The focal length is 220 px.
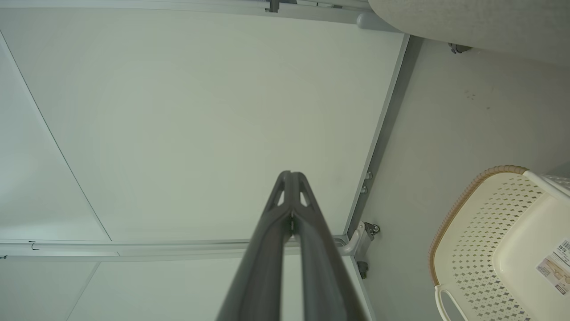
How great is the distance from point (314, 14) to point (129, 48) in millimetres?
545

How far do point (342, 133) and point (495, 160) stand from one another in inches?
17.81

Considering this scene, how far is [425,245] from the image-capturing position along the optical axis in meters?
0.676

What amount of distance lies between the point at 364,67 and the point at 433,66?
197 millimetres

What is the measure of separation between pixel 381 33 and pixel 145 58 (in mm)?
714

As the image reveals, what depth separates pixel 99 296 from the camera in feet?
2.714

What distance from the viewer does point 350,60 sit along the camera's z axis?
692mm

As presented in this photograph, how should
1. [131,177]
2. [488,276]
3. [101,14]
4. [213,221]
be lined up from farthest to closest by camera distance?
[213,221]
[131,177]
[101,14]
[488,276]

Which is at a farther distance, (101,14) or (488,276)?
(101,14)

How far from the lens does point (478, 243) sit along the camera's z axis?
0.425 m

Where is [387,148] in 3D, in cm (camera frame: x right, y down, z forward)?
(42.3, -4.6, 88.8)

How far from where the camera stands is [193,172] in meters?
0.869

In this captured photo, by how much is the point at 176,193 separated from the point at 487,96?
105.2 centimetres

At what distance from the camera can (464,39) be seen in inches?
9.89

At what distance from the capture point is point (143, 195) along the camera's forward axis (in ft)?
2.982

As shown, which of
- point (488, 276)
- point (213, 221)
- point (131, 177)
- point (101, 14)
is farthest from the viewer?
point (213, 221)

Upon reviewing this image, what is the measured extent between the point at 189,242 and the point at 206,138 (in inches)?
23.45

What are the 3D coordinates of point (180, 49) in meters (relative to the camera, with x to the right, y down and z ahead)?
(-0.305, -0.327, 0.639)

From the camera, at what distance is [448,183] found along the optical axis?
1.936ft

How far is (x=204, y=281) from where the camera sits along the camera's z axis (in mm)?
905

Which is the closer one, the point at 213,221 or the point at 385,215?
the point at 385,215

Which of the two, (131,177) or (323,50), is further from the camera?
(131,177)

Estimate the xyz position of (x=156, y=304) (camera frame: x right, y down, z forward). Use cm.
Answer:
(-48.6, 55.5, 82.1)
